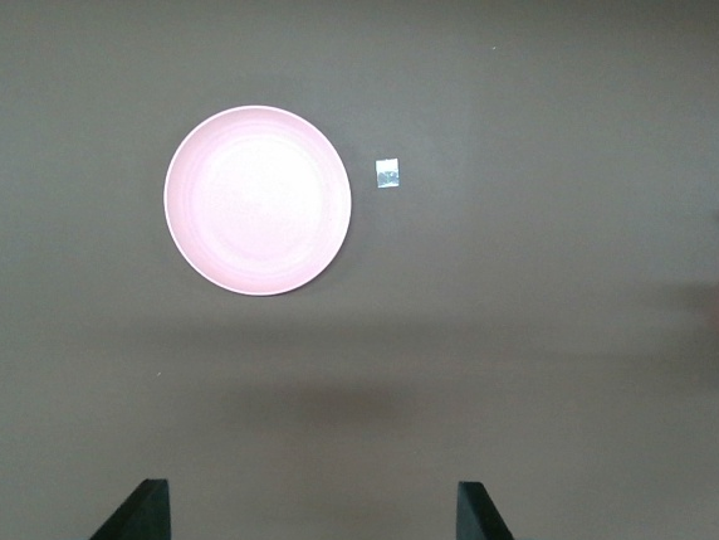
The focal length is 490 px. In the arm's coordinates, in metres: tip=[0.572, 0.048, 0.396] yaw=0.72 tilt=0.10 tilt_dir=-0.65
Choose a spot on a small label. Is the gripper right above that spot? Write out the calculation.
Small label: at (387, 175)
Going straight down, the gripper lands at: (330, 298)
Offset right in the picture ≈ 0.068 m
Offset up in the picture ≈ 0.136 m
Picture right, in the arm's axes = (cos(yaw), sin(yaw)) = (cos(0.72), sin(0.72)) = (0.752, 0.659)
Picture up, in the arm's axes = (-sin(yaw), cos(yaw)) = (-0.659, 0.752)
Move = offset right × picture right + offset up × picture up = 0.068 × (0.752, 0.659) + 0.136 × (-0.659, 0.752) = (-0.038, 0.147) m
New position = tip + move = (0.572, 0.048) + (-0.038, 0.147) = (0.534, 0.195) m
Distance to move = √((-0.038)² + 0.147²) = 0.152 m
Lined up (within 0.02 m)? 0.152 ≥ 0.02, so no
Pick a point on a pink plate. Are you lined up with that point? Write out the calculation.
Pink plate: at (257, 194)
Going straight down, the gripper lands at: (330, 298)
Offset right in the picture ≈ -0.078 m
Offset up in the picture ≈ 0.117 m
Picture right, in the arm's axes = (cos(yaw), sin(yaw)) = (cos(0.72), sin(0.72)) = (0.752, 0.659)
Picture up, in the arm's axes = (-sin(yaw), cos(yaw)) = (-0.659, 0.752)
Move = offset right × picture right + offset up × picture up = -0.078 × (0.752, 0.659) + 0.117 × (-0.659, 0.752) = (-0.136, 0.037) m
New position = tip + move = (0.572, 0.048) + (-0.136, 0.037) = (0.436, 0.085) m
Distance to move = √((-0.136)² + 0.037²) = 0.141 m
Lined up (within 0.02 m)? 0.141 ≥ 0.02, so no
